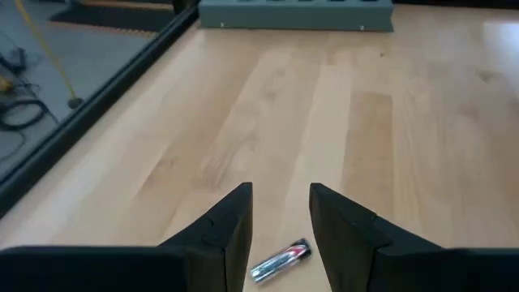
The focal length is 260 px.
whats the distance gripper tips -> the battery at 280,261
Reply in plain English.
Distance from the claw tips to the battery at 280,261 is estimated at 11.6cm.
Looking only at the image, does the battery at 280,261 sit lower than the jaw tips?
Yes.
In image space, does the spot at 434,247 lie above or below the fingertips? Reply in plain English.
The spot at 434,247 appears below the fingertips in the image.
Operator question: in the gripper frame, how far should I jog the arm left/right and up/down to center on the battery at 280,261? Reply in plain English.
In gripper coordinates, pointing the fingers straight at the battery at 280,261 calls for a shift of 0.5cm to the right and 9.6cm down.
